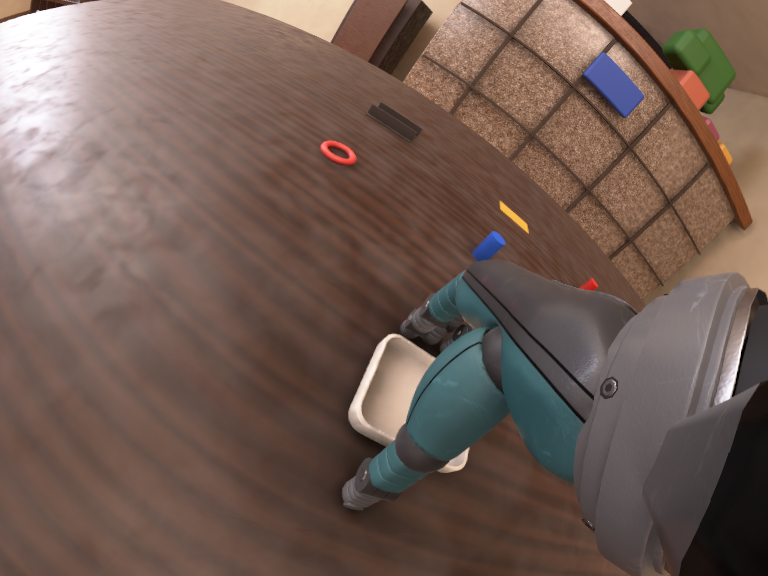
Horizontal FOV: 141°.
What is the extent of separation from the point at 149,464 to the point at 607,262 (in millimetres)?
1194

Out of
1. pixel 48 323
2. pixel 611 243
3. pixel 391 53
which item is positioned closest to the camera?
pixel 48 323

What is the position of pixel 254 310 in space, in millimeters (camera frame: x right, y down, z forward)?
(-76, 13, 172)

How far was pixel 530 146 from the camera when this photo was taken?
159.7 cm

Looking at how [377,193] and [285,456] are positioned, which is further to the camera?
[377,193]

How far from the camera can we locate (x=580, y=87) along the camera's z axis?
1.267m

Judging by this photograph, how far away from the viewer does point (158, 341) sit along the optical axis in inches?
5.11

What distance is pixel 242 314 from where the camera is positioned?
0.166 metres

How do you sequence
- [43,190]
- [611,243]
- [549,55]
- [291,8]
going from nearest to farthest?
[43,190]
[549,55]
[611,243]
[291,8]

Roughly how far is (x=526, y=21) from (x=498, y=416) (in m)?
1.978

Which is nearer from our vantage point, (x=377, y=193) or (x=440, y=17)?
(x=377, y=193)

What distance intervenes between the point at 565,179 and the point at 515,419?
203.3cm

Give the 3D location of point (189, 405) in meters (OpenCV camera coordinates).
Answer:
(-0.093, 0.056, 0.122)

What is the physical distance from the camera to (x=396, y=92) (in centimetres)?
69.5

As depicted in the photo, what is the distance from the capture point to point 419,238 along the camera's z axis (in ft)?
1.010

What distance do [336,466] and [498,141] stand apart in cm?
192.7

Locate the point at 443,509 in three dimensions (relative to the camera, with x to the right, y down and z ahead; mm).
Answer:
(35, 132, 152)

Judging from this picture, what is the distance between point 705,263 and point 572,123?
4.990ft

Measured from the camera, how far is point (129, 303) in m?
0.130

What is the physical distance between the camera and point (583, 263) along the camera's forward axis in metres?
0.646

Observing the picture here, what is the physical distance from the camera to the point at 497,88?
1.453m

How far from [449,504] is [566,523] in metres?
0.138

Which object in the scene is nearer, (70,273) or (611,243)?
(70,273)
